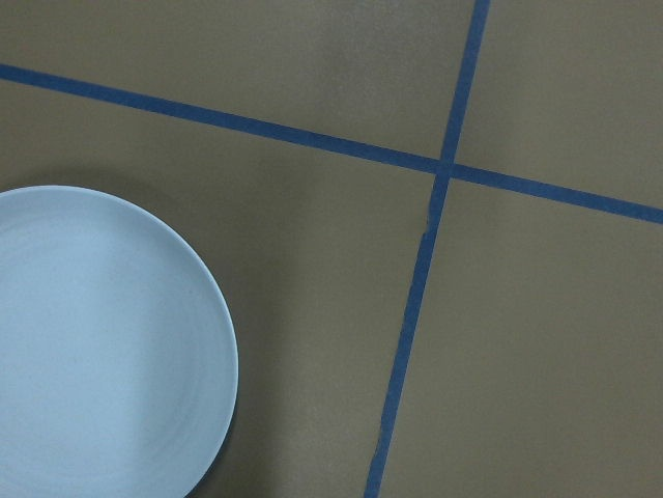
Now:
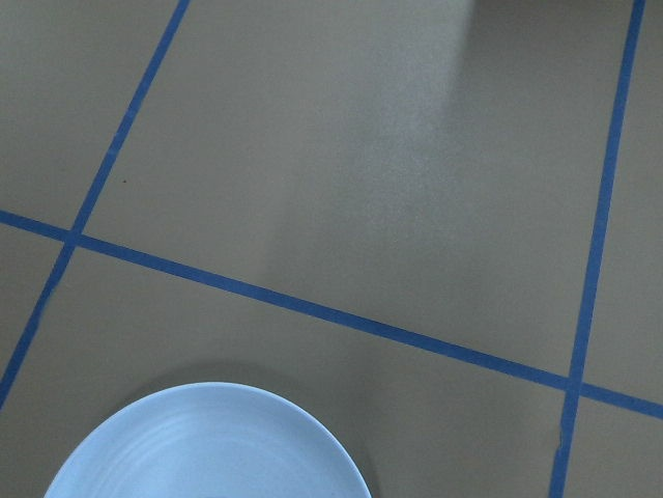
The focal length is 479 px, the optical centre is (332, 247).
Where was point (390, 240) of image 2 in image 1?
[239, 15]
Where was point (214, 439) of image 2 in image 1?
[62, 248]
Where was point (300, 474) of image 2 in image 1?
[158, 275]
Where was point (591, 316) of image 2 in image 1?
[467, 92]
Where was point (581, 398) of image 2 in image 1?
[452, 180]
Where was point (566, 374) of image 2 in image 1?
[437, 156]
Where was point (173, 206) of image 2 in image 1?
out of view
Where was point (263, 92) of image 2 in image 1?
out of view
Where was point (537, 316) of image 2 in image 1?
[408, 95]
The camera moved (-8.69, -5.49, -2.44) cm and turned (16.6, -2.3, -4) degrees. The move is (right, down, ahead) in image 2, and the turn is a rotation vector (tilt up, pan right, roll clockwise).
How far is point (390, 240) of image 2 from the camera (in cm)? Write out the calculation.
In image 1: (239, 15)
Lens distortion: small
With the camera's turn undone = (239, 15) rotated by (-16.6, 2.3, 4) degrees = (277, 165)
Parallax in x = 277 - 390 = -113 px
Pixels from centre = 277 - 332 = -55 px
Depth = (focal length * move right - pixels from centre * move ahead) / parallax = (479 * (-8.69) - (-55) * (-2.44)) / (-113) = (-4162.51 - 134.2) / (-113) = -4296.71 / (-113) = 38.0 cm
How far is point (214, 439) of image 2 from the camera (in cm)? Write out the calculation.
In image 1: (62, 248)
Lens distortion: small
With the camera's turn undone = (62, 248) rotated by (-16.6, 2.3, 4) degrees = (73, 370)
Parallax in x = 73 - 214 = -141 px
Pixels from centre = 73 - 332 = -259 px
Depth = (focal length * move right - pixels from centre * move ahead) / parallax = (479 * (-8.69) - (-259) * (-2.44)) / (-141) = (-4162.51 - 631.96) / (-141) = -4794.47 / (-141) = 34.0 cm
